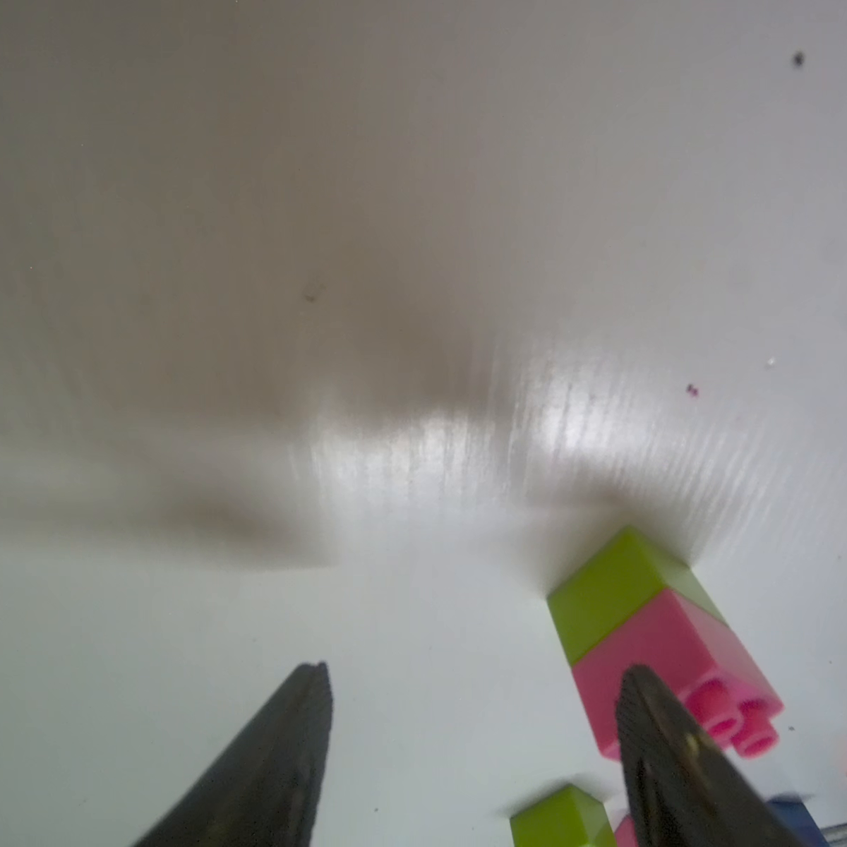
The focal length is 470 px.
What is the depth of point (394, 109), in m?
0.069
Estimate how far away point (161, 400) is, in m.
0.084
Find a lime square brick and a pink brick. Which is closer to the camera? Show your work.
Lime square brick: at (564, 821), depth ≈ 18.4 cm
Pink brick: at (672, 639), depth ≈ 10.0 cm
Compare the depths: 10.0 < 18.4
Closer to the camera: pink brick
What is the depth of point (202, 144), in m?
0.067
